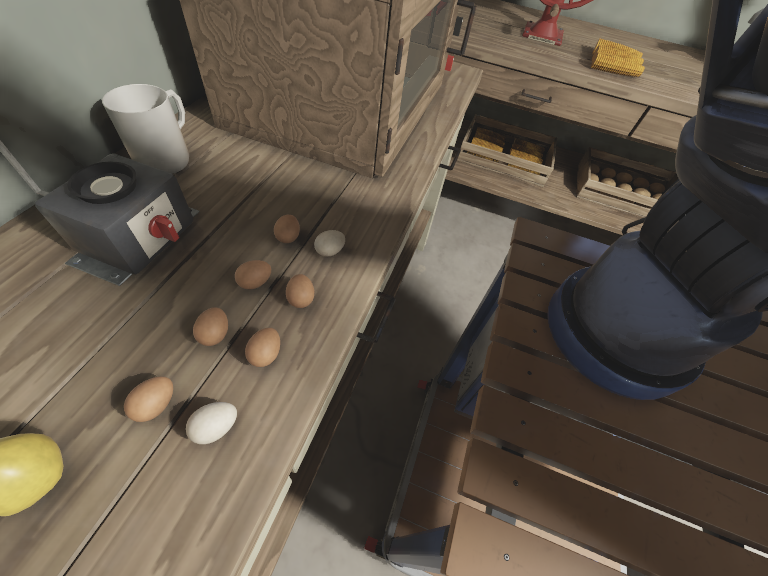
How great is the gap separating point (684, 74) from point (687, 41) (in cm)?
36.8

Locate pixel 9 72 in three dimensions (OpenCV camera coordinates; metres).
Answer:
(-0.549, -0.316, 0.524)

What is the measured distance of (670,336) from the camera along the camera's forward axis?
1.292 feet

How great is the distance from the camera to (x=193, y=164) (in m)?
0.718

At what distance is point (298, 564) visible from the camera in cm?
98.8

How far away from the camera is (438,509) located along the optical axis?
0.963m

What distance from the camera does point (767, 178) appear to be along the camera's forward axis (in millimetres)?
230

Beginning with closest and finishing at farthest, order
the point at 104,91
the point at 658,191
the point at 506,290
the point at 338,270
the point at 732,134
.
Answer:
1. the point at 732,134
2. the point at 506,290
3. the point at 338,270
4. the point at 104,91
5. the point at 658,191

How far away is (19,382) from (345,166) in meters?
0.609

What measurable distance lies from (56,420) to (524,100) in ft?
5.125

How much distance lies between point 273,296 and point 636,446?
0.524m

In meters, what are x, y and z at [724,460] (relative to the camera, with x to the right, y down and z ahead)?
(0.415, 0.210, 0.436)

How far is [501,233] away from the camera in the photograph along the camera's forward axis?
6.177 ft

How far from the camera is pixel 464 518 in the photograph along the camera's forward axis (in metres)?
0.370

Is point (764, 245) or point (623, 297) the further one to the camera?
point (623, 297)

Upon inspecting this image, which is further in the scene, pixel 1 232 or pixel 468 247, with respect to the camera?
pixel 468 247

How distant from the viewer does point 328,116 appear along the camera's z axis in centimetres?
67.9

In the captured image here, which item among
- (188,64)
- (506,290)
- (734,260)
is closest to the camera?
(734,260)

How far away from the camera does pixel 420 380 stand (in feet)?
4.261

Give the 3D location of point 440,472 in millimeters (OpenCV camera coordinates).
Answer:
(161, 526, 1017)

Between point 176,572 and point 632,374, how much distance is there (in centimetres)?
55.0

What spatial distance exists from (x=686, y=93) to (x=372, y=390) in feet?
4.890
